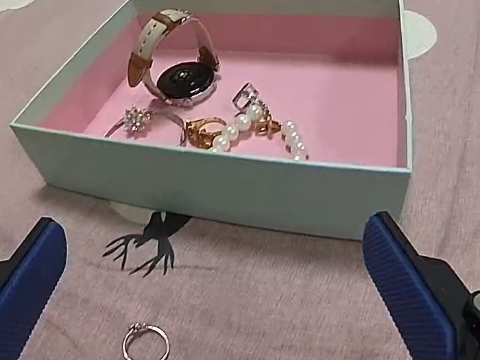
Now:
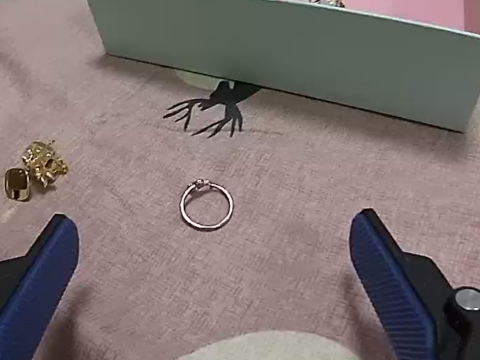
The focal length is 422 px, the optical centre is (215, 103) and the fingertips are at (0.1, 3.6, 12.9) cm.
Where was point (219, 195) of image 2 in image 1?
[156, 336]
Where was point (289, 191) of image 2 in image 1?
[219, 328]
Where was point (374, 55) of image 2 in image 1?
[290, 193]
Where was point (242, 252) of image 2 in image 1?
out of view
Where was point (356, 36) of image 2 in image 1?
[273, 179]
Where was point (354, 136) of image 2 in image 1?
[280, 263]
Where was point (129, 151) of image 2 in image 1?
[74, 294]
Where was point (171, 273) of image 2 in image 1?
out of view
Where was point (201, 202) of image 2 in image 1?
[141, 343]
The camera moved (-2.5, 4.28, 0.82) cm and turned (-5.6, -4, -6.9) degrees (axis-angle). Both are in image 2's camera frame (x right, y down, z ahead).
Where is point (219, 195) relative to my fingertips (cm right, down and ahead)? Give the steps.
Same point in image 1: (156, 336)
Lens distortion: too large to triangulate
Depth by eye ≈ 15.6 cm
Right of the camera = (x - centre x) · depth / focal length = (219 - 215) · 15.6 / 422 = 0.1 cm
Down from the camera = (y - centre y) · depth / focal length = (195 - 103) · 15.6 / 422 = 3.4 cm
From the fingertips = (right, down, depth) - fingertips = (0.1, 3.4, 15.6) - (0.1, 3.6, 12.9) = (0.0, -0.2, 2.7) cm
If I closed now, would that point be between the fingertips? no
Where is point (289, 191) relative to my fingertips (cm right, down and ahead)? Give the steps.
Same point in image 1: (219, 328)
Lens distortion: too large to triangulate
Depth by eye ≈ 15.3 cm
Right of the camera ≈ 2.8 cm
Down from the camera ≈ 3.3 cm
From the fingertips = (right, down, depth) - fingertips = (2.8, 3.3, 15.3) - (0.1, 3.6, 12.9) = (2.7, -0.3, 2.4) cm
If I closed now, would that point be between the fingertips? no
